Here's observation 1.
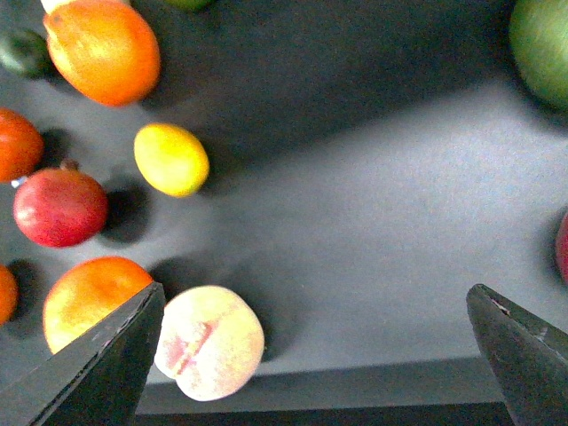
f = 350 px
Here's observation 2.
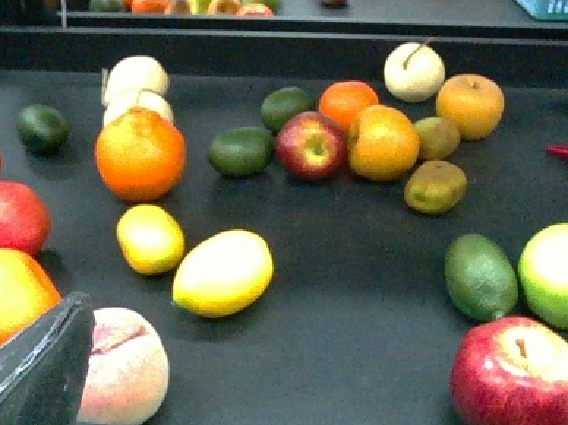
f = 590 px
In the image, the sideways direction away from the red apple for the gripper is left.
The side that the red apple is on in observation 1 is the left.
